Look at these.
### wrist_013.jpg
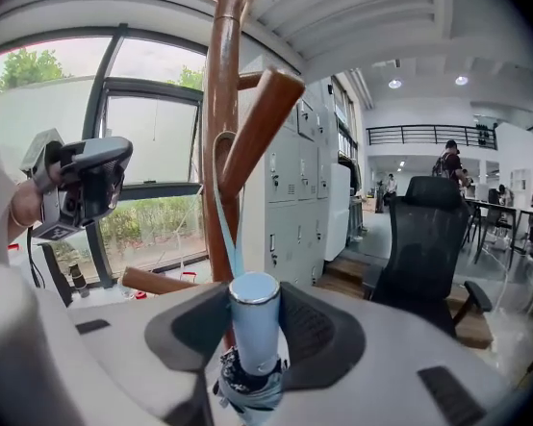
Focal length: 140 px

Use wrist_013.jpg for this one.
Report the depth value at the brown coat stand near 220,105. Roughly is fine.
That's 100 millimeters.
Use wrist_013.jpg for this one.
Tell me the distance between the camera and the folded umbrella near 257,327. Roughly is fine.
The depth is 86 millimeters.
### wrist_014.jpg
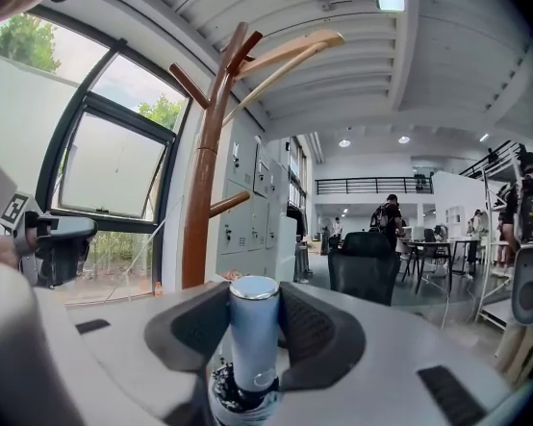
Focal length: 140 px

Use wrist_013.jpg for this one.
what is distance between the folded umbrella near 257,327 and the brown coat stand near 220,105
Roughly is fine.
I get 172 millimeters.
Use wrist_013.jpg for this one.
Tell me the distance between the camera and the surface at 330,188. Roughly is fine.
It's 1323 millimeters away.
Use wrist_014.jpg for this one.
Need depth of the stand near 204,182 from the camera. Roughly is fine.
178 millimeters, roughly.
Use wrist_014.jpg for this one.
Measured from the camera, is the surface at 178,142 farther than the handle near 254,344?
Yes.
